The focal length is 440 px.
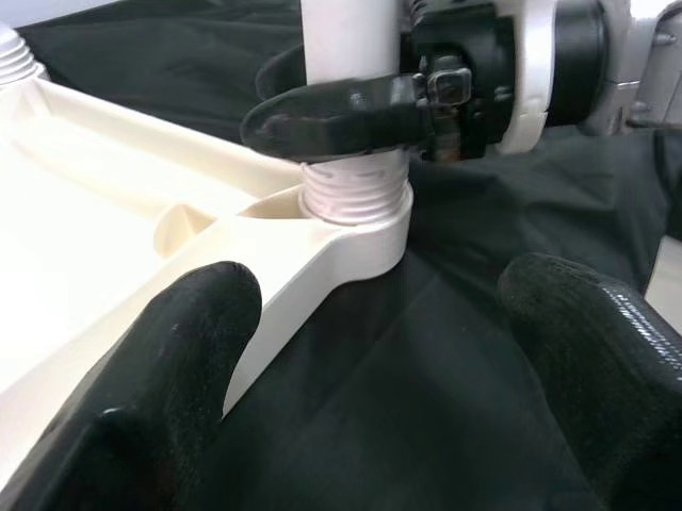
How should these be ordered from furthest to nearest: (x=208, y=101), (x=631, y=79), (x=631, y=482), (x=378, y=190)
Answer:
(x=208, y=101), (x=378, y=190), (x=631, y=79), (x=631, y=482)

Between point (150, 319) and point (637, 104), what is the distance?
166mm

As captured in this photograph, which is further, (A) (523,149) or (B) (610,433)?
(A) (523,149)

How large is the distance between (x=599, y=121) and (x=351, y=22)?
9.4 cm

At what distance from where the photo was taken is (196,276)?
85 millimetres

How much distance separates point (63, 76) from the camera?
329 mm

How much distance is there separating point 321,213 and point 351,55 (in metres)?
0.067

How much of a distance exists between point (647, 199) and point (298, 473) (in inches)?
9.38

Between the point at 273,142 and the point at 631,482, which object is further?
the point at 273,142

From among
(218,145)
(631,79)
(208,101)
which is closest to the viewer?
(631,79)

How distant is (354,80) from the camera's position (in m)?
0.142

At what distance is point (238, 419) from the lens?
0.520 feet

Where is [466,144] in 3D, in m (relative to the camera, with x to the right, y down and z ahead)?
(0.044, -0.040, 0.156)

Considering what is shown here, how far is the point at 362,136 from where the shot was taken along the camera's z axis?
145mm

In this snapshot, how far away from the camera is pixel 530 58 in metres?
0.134

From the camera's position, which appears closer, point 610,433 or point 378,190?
point 610,433

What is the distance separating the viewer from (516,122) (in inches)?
5.73

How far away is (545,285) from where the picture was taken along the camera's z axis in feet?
0.276

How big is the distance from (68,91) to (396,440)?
28.7cm

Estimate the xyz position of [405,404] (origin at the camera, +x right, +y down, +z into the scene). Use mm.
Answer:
(22, 56, 159)

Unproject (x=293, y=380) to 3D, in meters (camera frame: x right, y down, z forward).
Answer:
(-0.020, 0.050, 0.169)

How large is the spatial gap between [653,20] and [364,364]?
0.490 ft

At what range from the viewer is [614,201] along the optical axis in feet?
0.791
